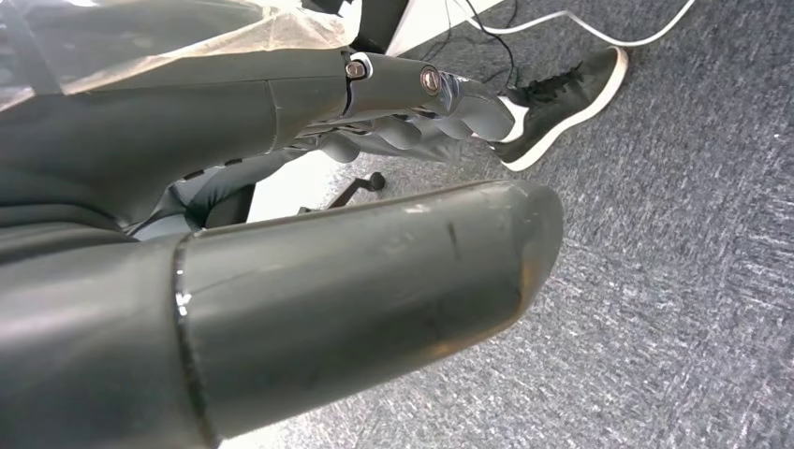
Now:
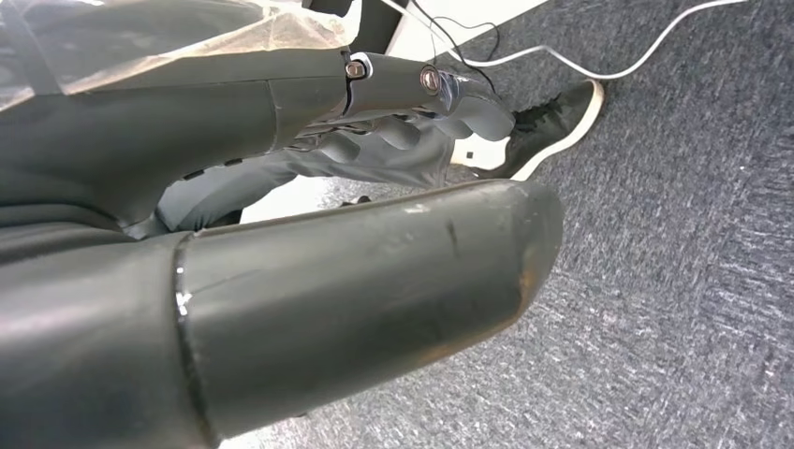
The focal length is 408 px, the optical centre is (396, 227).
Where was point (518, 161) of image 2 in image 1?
[536, 133]
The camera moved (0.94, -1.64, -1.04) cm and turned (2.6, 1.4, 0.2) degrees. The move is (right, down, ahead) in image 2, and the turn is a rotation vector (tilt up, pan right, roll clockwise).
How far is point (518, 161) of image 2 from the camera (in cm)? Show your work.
Same point in image 1: (536, 133)
Lens distortion: small
With the camera's turn undone = (536, 133) rotated by (-2.6, -1.4, -0.2) degrees = (523, 153)
Shift in y = 153 - 161 = -8 px, too small to triangulate
Estimated depth ≈ 88.5 cm
